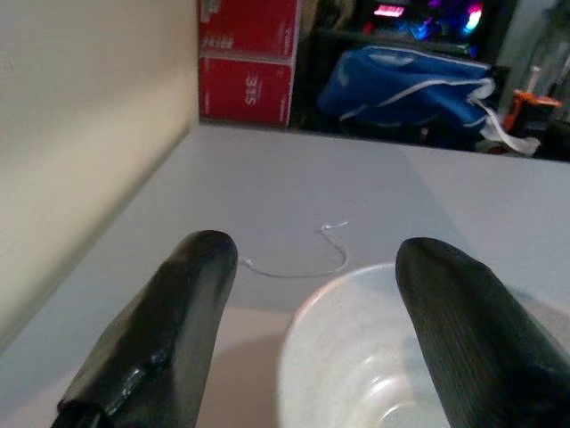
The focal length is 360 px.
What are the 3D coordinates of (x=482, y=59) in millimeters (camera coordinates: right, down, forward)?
(548, -434, 1016)

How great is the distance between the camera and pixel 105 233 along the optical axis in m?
0.302

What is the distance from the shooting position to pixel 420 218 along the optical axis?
0.370m

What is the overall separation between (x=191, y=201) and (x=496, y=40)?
3.293 feet

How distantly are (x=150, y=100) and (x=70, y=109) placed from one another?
0.150m

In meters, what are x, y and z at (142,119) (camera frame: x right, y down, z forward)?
(-0.153, -0.100, 0.382)

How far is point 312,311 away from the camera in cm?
16.7

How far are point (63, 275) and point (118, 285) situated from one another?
45 millimetres

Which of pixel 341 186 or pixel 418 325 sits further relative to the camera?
pixel 341 186

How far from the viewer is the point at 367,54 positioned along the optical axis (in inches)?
25.48

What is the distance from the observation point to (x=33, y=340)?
207 millimetres

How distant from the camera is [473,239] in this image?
34.5cm

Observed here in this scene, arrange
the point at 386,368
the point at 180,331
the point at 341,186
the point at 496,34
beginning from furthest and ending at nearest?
the point at 496,34
the point at 341,186
the point at 386,368
the point at 180,331

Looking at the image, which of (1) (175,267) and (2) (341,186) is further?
(2) (341,186)

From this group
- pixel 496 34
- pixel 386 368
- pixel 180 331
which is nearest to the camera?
pixel 180 331

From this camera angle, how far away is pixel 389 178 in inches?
17.76

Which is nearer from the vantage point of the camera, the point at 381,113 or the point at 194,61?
the point at 194,61

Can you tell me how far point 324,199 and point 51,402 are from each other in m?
0.283

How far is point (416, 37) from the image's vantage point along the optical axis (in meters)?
1.032

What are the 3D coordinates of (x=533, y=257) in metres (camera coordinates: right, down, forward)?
(0.224, 0.040, 0.327)

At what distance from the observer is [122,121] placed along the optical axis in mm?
337

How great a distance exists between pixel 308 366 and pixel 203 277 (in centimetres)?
10.5

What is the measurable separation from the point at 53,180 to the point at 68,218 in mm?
32
